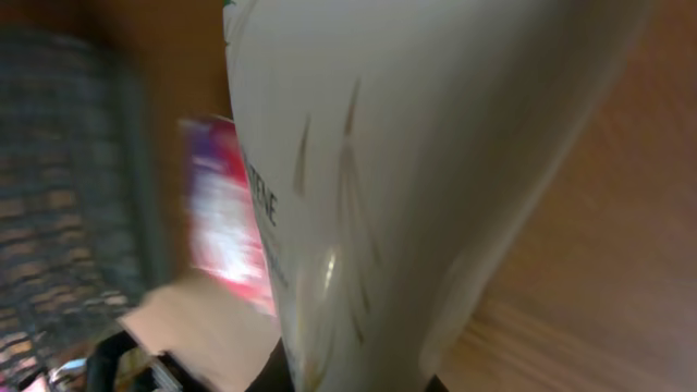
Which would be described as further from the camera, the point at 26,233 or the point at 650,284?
the point at 26,233

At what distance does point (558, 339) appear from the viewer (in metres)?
0.180

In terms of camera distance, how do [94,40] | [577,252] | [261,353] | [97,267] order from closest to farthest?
[261,353] < [577,252] < [97,267] < [94,40]

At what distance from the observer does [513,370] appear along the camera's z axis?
20.0 centimetres

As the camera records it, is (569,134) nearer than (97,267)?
Yes

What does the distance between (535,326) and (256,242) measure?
0.168m

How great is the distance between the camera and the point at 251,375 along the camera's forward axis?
0.073m

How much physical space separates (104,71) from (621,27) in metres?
0.461

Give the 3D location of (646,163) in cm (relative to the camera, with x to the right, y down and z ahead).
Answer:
(12.1, -1.3, 14.1)

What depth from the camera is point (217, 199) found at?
243 millimetres

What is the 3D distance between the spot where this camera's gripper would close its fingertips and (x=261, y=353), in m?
0.024

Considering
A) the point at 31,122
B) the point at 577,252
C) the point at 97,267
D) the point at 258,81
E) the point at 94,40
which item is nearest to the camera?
the point at 258,81

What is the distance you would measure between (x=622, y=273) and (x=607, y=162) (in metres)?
0.050

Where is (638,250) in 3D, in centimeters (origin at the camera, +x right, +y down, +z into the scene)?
(12.5, 2.4, 14.9)

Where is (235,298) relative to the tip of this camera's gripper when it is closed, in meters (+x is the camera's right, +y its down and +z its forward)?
(-0.122, 0.081, 0.298)

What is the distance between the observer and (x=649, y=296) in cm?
15.1

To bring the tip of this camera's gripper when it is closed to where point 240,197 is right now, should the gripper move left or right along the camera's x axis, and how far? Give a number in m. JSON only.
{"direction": "left", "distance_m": 0.067}

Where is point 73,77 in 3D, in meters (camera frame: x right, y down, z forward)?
(-0.286, -0.123, 0.368)

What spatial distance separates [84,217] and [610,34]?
48.3 cm

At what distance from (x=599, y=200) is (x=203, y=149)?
23.6 centimetres

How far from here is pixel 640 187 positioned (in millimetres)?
143

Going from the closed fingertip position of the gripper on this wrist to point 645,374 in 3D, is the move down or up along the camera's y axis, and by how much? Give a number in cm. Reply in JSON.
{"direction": "down", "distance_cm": 4.6}

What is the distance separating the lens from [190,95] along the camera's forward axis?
13.72 inches

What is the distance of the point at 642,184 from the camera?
14.3cm

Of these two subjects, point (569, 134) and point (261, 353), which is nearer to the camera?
point (261, 353)

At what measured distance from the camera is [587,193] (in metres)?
0.156

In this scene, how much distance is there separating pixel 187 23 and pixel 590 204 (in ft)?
1.123
